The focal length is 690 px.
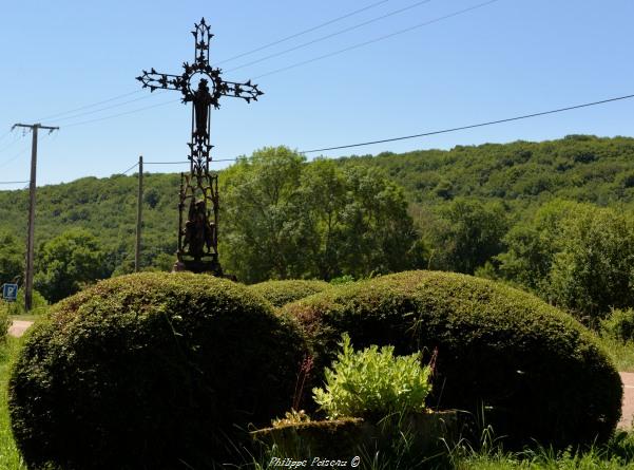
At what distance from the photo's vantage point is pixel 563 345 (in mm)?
5262

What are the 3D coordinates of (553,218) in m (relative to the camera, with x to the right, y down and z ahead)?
(18.75, -1.34, 55.09)

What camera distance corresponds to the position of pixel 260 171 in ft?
139

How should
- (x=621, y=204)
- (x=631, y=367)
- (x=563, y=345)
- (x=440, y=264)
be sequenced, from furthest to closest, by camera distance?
1. (x=440, y=264)
2. (x=621, y=204)
3. (x=631, y=367)
4. (x=563, y=345)

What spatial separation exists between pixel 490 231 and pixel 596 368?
58.6m

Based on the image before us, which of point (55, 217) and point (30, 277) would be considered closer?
point (30, 277)

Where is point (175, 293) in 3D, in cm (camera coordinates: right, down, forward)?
(-94, 39, 461)

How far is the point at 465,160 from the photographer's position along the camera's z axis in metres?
79.9

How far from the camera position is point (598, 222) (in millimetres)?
31766

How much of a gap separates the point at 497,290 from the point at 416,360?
1569mm

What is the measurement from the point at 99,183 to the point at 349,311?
73.0 metres

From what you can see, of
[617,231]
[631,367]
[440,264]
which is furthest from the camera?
[440,264]

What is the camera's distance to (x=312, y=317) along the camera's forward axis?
5.58 meters

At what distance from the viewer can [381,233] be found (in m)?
42.0

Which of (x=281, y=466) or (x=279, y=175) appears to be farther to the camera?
(x=279, y=175)

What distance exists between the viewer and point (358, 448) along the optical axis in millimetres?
4016

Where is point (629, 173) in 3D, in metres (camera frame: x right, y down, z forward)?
(29.57, -5.79, 65.75)

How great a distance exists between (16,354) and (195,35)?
889 centimetres

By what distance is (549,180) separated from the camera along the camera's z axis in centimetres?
7156

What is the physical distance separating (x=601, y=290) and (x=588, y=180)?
4126 cm

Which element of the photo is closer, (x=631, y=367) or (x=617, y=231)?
(x=631, y=367)

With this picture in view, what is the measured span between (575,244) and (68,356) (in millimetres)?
30716

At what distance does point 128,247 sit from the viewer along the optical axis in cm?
6806
